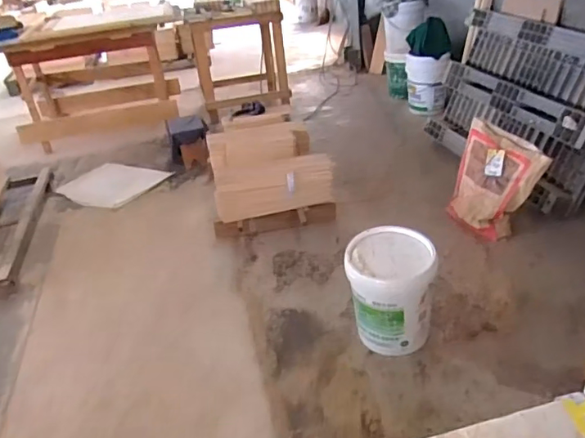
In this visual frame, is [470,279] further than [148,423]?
Yes

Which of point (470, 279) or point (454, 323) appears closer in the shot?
point (454, 323)

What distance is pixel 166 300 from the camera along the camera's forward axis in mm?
2238

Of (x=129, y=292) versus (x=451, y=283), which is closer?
(x=451, y=283)

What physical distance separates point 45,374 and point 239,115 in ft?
5.296

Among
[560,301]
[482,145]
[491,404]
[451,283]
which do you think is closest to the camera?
[491,404]

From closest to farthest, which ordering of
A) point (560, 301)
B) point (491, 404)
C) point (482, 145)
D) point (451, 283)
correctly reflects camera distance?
point (491, 404) → point (560, 301) → point (451, 283) → point (482, 145)

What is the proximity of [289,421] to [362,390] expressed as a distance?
10.36 inches

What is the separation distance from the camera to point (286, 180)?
2.337 meters

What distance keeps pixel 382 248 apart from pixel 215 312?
2.446 ft

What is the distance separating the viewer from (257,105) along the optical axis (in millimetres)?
2906

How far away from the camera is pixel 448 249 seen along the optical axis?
228.9 cm

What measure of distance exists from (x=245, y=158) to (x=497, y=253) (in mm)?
1242

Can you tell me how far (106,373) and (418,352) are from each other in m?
1.086

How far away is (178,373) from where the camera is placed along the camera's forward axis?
6.020 ft

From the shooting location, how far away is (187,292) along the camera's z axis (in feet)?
7.397

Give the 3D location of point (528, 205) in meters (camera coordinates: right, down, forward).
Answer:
(1.036, -0.059, 2.273)

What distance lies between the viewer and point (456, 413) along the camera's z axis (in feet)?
5.346

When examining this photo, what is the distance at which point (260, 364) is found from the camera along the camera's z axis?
1.809m

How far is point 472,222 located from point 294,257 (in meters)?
0.821

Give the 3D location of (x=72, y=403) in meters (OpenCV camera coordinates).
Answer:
(-0.709, 0.595, 1.736)

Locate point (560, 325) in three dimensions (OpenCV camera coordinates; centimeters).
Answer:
(91.7, 36.5, 176.8)

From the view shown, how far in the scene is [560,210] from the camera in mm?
2266
